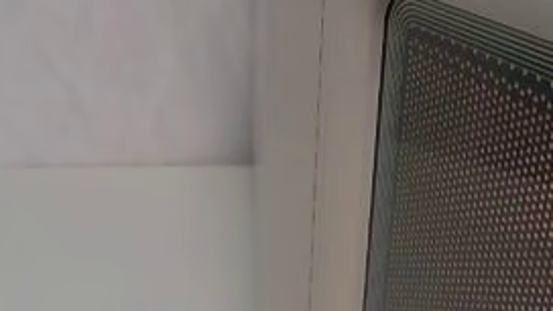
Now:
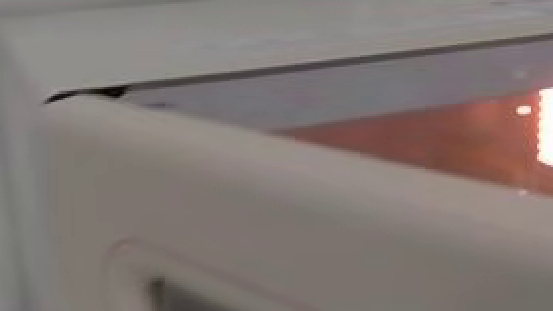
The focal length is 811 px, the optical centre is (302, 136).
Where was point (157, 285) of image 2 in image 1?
out of view
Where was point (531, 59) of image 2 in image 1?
out of view
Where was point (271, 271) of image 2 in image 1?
out of view
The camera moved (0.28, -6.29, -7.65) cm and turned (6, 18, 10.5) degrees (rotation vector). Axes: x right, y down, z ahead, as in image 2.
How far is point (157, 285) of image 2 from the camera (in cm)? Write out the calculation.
Match in image 1: out of view, so can't triangulate
Estimated depth ≈ 28.7 cm
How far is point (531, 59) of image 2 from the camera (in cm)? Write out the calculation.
Match in image 1: out of view, so can't triangulate
Estimated depth ≈ 40.3 cm
